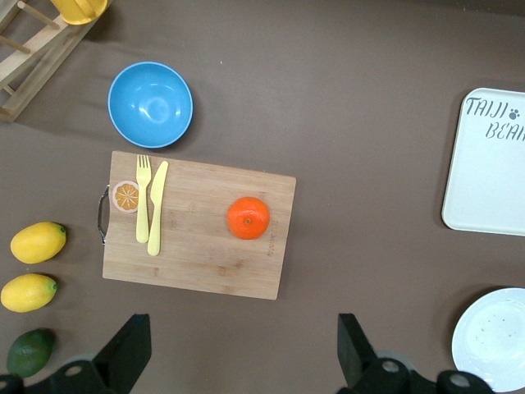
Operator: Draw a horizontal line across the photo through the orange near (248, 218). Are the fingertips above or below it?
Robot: below
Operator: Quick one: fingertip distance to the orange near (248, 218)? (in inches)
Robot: ~14.3 inches
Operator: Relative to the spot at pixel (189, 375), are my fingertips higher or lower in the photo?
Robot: higher
